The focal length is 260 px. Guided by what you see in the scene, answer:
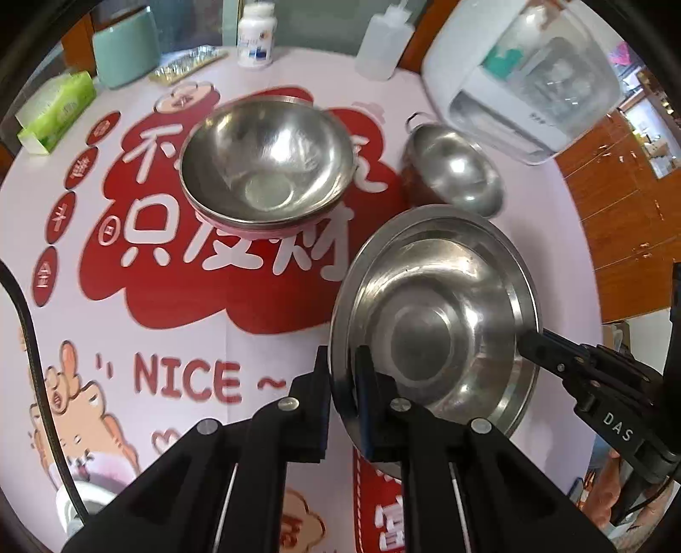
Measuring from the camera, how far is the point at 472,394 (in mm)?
152

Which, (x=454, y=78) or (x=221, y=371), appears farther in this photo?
(x=454, y=78)

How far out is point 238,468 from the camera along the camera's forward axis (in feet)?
0.163

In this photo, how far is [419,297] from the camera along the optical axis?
0.160 meters

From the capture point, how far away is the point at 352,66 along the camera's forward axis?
0.942 ft

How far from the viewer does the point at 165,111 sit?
0.659 ft

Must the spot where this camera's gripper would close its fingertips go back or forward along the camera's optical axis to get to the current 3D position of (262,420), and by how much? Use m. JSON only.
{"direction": "back", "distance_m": 0.061}

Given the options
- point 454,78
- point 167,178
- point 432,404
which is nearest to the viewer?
point 432,404

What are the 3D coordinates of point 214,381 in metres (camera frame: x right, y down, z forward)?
(-0.089, 0.066, 0.164)

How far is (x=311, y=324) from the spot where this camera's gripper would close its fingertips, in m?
0.064

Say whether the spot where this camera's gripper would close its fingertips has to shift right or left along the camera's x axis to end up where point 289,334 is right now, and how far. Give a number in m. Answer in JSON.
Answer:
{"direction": "left", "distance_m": 0.036}

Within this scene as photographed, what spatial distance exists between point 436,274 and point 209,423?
14.5 centimetres

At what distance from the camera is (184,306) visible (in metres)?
0.170

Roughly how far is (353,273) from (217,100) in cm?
28.0

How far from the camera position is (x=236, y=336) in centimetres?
17.6

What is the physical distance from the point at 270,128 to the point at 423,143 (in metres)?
0.133

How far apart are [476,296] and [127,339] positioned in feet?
0.851

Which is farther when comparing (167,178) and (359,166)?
(359,166)

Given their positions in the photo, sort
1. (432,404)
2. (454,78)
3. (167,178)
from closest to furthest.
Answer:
(432,404) < (167,178) < (454,78)

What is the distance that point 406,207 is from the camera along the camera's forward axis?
0.238 m

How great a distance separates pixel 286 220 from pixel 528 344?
16.7cm

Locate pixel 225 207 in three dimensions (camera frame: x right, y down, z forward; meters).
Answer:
(-0.073, -0.053, 0.153)

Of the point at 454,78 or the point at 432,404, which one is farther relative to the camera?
the point at 454,78

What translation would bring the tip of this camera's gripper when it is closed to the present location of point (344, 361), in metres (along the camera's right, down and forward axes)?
(0.003, -0.006, -0.029)

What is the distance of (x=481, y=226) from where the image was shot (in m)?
0.128

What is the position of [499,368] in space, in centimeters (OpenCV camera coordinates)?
(10.9, 5.4, 14.7)
